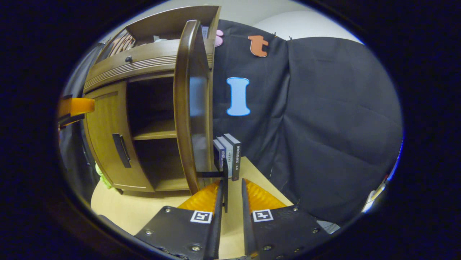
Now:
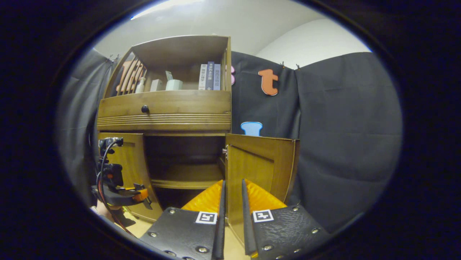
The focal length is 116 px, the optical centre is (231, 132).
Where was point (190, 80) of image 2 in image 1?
hidden
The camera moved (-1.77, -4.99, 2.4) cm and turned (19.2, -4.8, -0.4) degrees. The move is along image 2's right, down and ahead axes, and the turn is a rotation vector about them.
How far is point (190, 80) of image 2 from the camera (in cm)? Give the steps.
Same point in image 1: hidden, so can't triangulate
Depth by eye ≈ 70.1 cm
